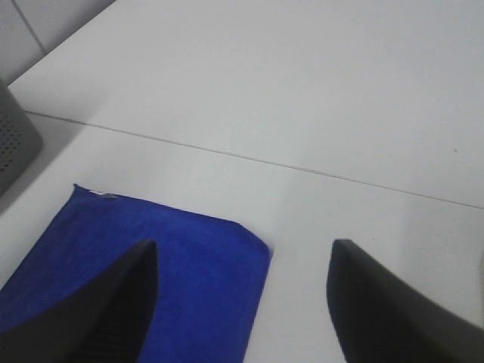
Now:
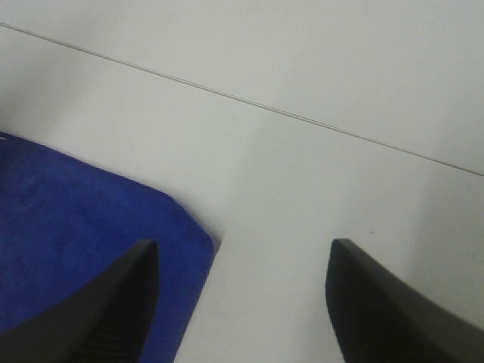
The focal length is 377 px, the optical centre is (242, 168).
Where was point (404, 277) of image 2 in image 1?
[398, 264]
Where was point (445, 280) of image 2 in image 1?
[425, 264]
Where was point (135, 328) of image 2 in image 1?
on the gripper
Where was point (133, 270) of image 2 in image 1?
on the gripper
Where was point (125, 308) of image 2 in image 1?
on the gripper
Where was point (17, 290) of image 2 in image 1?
hidden
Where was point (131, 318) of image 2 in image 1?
on the gripper
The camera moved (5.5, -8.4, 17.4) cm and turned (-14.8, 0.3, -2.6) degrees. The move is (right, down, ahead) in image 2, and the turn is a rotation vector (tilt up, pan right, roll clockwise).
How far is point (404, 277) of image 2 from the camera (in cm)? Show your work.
Same point in image 1: (398, 264)
Lens distortion: small
With the camera's turn undone = (398, 264) rotated by (14.8, -0.3, 2.6) degrees = (388, 171)
Parallax in y = 171 - 277 = -106 px
Pixels from centre = 171 - 168 = 3 px
Depth = (focal length · move down - pixels from centre · move ahead) / parallax = (377 · (-8.4) - 3 · 17.4) / (-106) = (-3166.8 - 52.2) / (-106) = -3219 / (-106) = 30.4 cm
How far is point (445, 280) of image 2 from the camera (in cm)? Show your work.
Same point in image 1: (425, 264)
Lens distortion: small
With the camera's turn undone = (425, 264) rotated by (14.8, -0.3, 2.6) degrees = (414, 172)
Parallax in y = 172 - 280 = -108 px
Pixels from centre = 172 - 168 = 4 px
Depth = (focal length · move down - pixels from centre · move ahead) / parallax = (377 · (-8.4) - 4 · 17.4) / (-108) = (-3166.8 - 69.6) / (-108) = -3236.4 / (-108) = 30.0 cm
